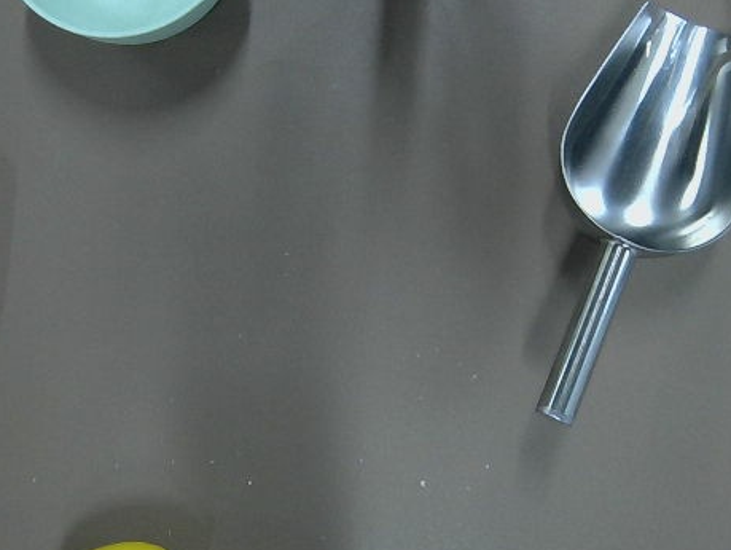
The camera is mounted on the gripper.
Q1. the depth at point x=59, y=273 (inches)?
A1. Approximately 16.8 inches

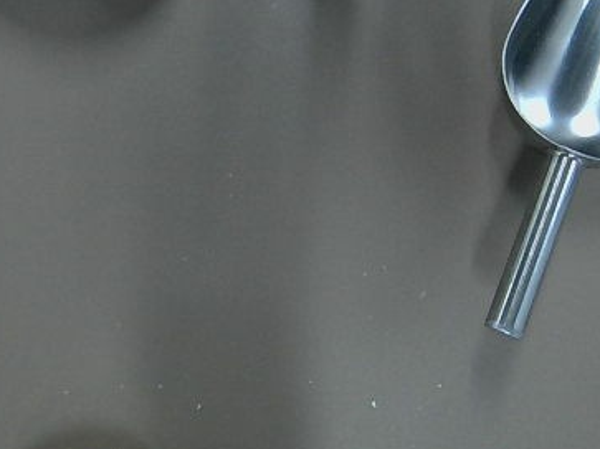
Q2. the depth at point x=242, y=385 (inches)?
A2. Approximately 17.1 inches

